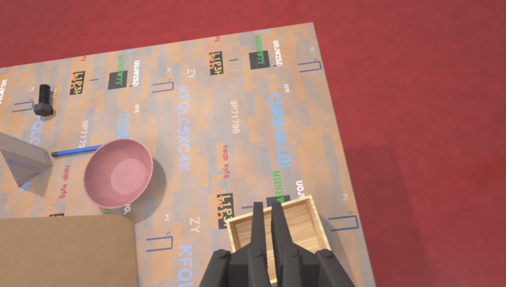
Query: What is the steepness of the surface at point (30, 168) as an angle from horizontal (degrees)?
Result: 90
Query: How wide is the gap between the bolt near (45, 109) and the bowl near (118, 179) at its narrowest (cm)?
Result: 18.2
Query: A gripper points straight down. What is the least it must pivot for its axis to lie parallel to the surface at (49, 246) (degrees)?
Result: 27
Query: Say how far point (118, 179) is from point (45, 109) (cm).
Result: 24.0
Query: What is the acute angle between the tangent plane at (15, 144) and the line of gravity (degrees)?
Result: 0
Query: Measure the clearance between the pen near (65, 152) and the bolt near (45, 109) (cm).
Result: 9.6
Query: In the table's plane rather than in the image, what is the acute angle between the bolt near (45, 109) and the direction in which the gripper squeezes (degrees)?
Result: 77
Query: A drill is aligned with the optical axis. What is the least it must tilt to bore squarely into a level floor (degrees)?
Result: 21
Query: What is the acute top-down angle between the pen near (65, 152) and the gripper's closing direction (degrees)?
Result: 7
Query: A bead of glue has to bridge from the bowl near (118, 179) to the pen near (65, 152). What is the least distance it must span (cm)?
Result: 2.4
